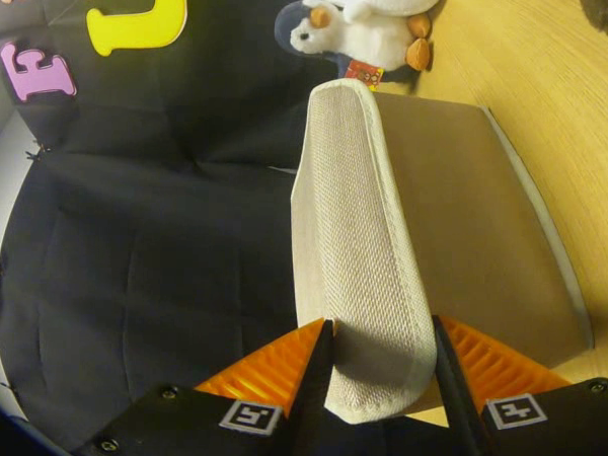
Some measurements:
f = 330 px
Q: Compare the depth of the point at (310, 17) and the point at (541, 58). Which is farther?
A: point at (310, 17)
Q: What distance is the point at (447, 157) from the camera at in cm? Number only.
A: 20.9
Q: how far away is the point at (261, 266) from the camera in this shot
(Unit: cm) Number only.
A: 96.0
Q: What's the distance from my viewpoint to the point at (523, 80) in cm? Number only.
A: 22.0
Q: Would you say the point at (231, 212) is behind the point at (494, 202), depth-wise, from the camera's view?
A: yes
